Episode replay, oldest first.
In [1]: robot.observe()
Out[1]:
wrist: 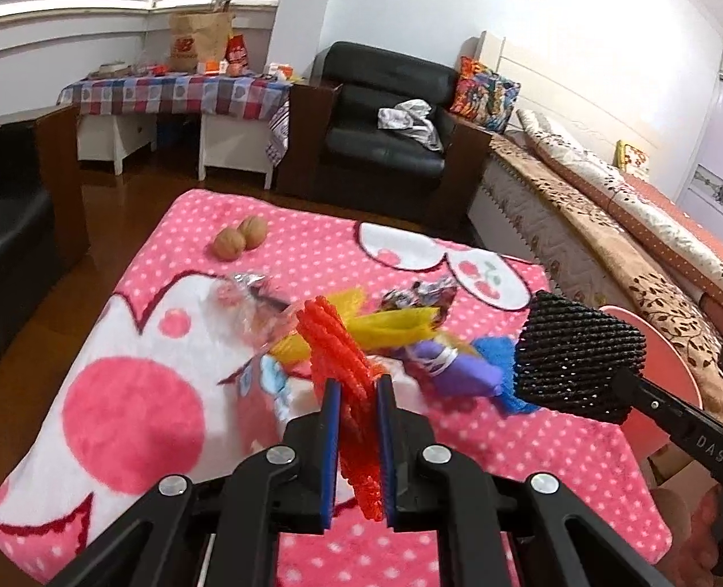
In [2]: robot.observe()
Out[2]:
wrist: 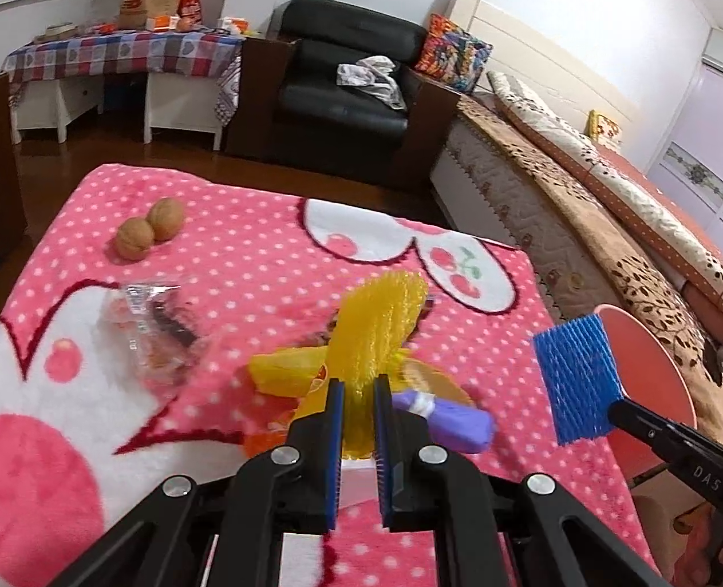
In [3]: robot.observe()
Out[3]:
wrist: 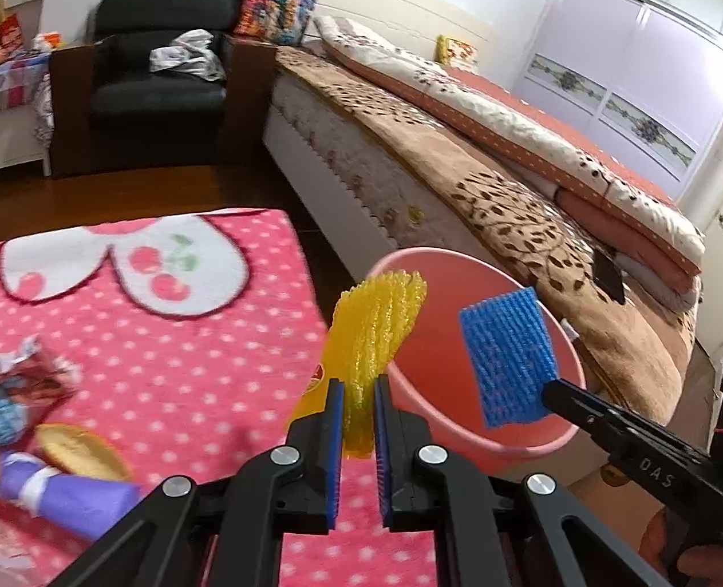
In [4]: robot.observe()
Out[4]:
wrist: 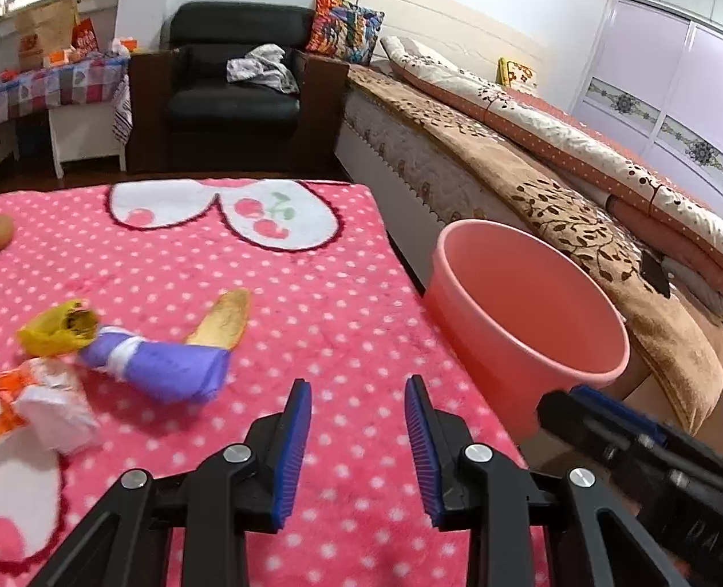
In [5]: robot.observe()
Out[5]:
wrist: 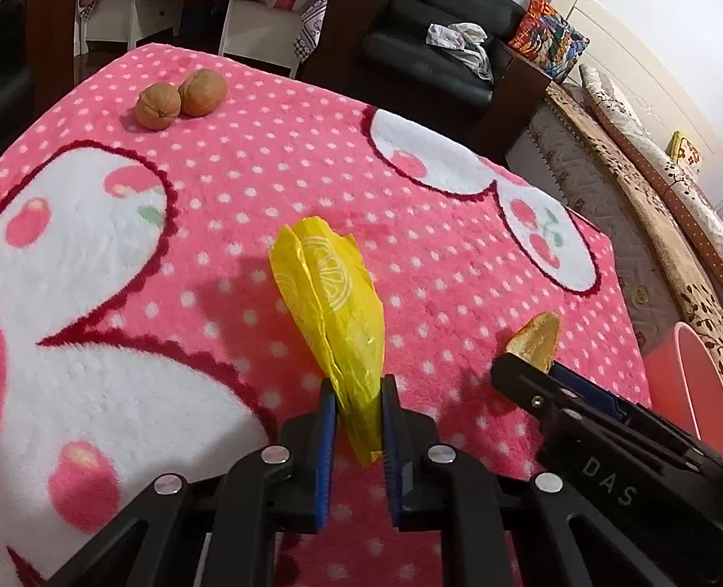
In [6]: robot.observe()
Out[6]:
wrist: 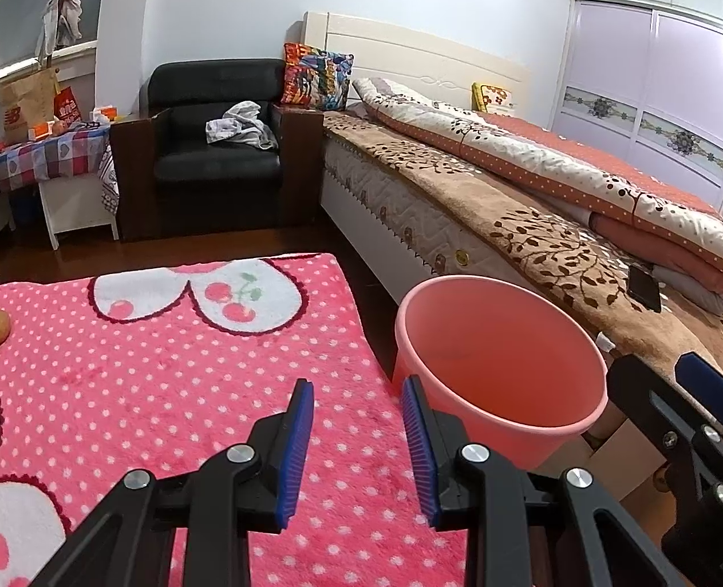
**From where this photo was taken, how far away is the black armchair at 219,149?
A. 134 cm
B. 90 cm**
A. 134 cm

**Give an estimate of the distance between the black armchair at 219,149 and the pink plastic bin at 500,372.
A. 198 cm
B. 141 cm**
B. 141 cm

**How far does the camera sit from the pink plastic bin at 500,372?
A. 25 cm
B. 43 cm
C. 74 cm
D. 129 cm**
B. 43 cm

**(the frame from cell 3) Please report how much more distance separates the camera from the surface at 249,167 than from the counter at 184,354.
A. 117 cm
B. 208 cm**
A. 117 cm

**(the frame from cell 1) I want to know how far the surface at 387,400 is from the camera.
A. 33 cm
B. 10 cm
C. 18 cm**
B. 10 cm

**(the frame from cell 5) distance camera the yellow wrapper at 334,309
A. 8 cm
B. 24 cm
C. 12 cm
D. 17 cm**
C. 12 cm

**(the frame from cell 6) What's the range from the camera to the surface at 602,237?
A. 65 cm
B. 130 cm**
A. 65 cm

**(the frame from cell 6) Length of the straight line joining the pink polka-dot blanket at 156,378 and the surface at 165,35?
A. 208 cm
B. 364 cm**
A. 208 cm

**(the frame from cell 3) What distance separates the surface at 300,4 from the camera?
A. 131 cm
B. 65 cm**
A. 131 cm

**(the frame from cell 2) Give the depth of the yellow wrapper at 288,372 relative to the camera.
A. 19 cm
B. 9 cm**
A. 19 cm

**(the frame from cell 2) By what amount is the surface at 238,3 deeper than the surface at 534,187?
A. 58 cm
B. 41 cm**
B. 41 cm

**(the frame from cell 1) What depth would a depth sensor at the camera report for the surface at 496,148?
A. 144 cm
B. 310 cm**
A. 144 cm

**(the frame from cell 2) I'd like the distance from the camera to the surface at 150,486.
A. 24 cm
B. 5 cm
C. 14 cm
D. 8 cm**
C. 14 cm

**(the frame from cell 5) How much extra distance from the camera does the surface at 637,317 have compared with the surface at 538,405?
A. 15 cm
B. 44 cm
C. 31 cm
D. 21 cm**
B. 44 cm

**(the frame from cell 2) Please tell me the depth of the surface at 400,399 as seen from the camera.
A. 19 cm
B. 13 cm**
A. 19 cm

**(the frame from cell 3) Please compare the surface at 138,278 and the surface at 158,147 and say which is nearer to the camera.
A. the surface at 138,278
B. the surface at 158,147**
A. the surface at 138,278

